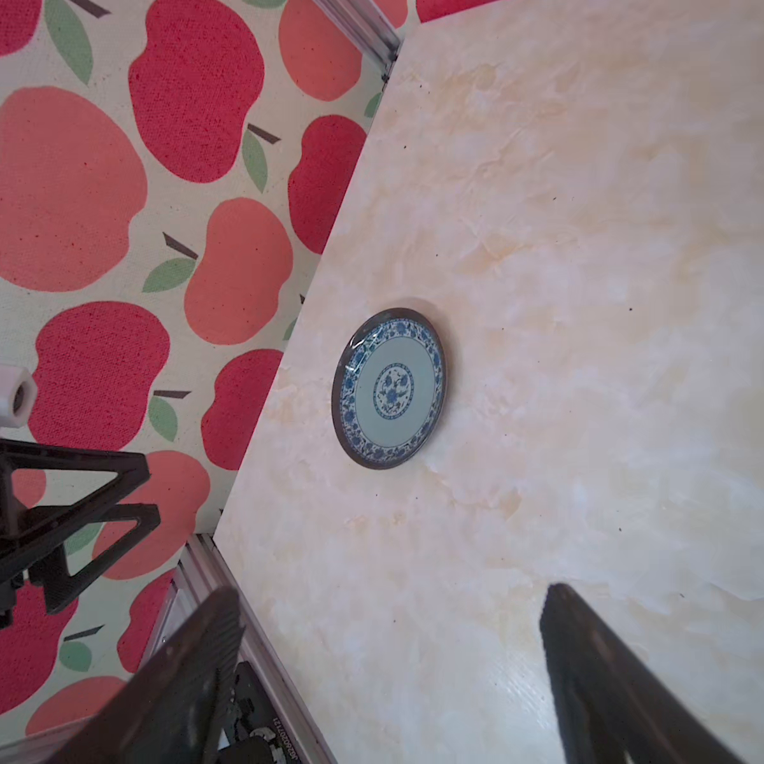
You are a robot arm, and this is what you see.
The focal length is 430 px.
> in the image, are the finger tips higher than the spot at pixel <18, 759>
yes
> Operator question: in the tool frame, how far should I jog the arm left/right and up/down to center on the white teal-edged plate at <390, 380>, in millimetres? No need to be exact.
right 6 millimetres, down 124 millimetres
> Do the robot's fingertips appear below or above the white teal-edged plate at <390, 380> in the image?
below
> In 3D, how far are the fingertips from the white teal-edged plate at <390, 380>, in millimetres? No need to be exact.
approximately 347 millimetres
